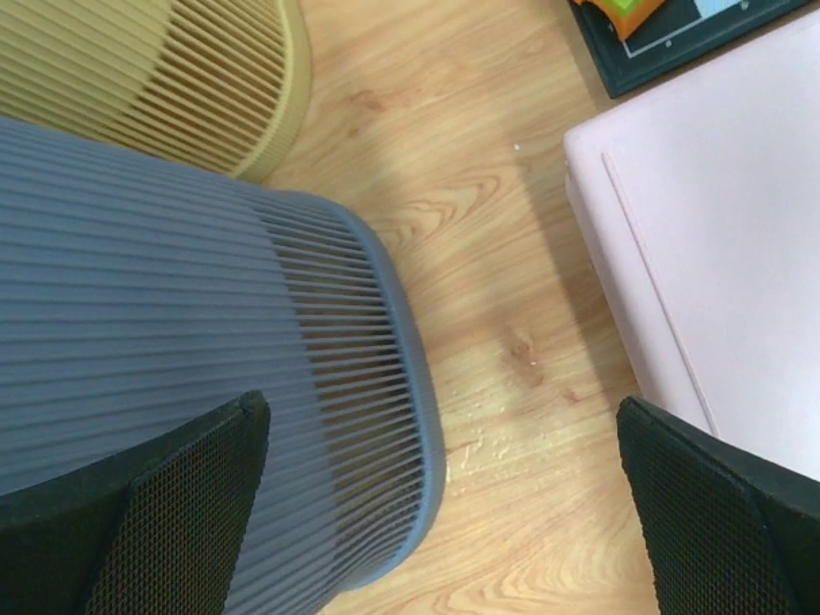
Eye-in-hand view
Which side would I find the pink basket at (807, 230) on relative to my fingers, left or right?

Right.

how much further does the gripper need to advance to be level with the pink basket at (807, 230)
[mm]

78 mm.

